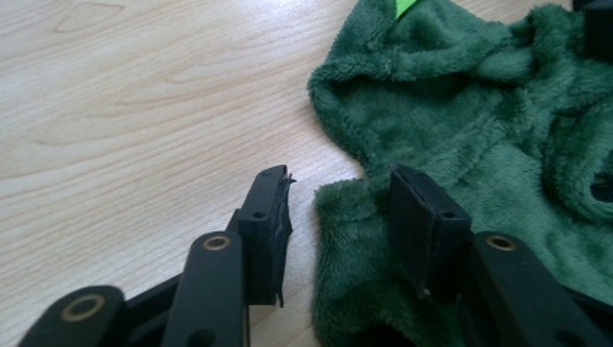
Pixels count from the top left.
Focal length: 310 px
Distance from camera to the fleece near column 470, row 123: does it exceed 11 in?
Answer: no
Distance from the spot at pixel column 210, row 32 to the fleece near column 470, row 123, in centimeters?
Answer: 12.2 cm
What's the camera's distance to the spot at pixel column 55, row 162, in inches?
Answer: 4.6 in
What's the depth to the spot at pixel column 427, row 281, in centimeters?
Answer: 7.2 cm
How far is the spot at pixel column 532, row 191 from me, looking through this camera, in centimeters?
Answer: 11.2 cm
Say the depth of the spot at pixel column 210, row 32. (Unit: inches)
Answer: 5.8 in
